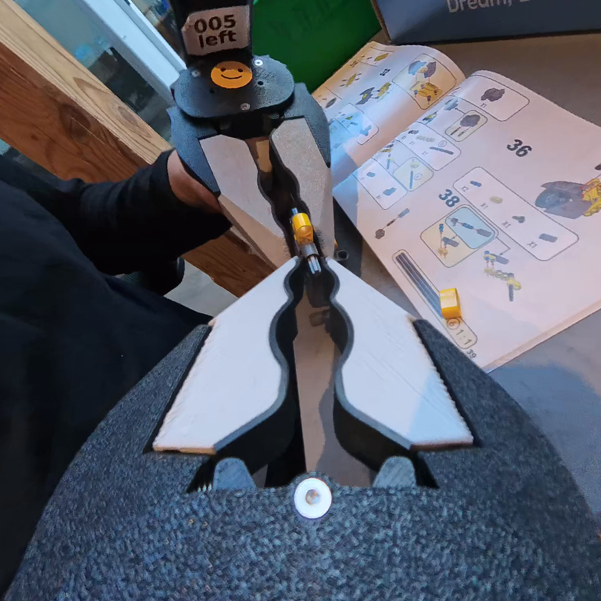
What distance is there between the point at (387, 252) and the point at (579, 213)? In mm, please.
93
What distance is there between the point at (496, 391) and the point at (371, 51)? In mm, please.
391
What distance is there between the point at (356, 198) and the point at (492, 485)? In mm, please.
200
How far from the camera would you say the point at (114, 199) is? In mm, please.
325
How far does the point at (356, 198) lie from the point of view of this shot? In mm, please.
225
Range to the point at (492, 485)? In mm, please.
56
